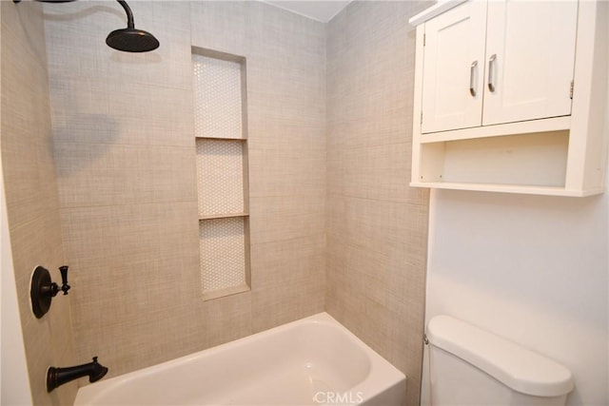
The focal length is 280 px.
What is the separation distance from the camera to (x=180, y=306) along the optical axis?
58.8 inches

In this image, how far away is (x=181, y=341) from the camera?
1521 millimetres

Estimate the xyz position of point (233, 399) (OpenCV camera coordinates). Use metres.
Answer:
(-0.41, 1.13, 1.58)

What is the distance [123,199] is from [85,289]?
45 centimetres

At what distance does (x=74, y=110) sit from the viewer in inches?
47.4

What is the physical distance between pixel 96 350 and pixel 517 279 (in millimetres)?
1849

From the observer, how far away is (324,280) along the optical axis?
76.8 inches

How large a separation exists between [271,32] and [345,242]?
1312mm

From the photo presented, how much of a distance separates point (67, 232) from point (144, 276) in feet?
1.25

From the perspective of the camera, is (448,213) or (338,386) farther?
(338,386)

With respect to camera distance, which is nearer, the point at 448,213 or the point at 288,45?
the point at 448,213

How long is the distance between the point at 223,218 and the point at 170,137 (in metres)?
0.54

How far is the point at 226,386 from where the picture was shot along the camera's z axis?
1.61 m

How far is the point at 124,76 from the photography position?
4.17 feet

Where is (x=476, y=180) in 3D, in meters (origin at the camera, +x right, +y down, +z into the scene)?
(0.66, -0.09, 1.06)

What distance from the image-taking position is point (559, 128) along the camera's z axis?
74 cm

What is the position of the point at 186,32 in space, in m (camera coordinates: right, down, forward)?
(-0.58, -0.84, 1.37)

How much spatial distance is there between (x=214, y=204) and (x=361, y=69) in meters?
1.13

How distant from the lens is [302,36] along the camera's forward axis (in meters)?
1.68

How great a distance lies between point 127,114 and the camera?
1.29 m

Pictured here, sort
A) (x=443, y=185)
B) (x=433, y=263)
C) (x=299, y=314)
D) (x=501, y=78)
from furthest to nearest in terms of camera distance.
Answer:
(x=299, y=314) → (x=433, y=263) → (x=443, y=185) → (x=501, y=78)

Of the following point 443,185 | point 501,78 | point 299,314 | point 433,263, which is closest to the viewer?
point 501,78

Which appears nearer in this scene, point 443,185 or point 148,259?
point 443,185
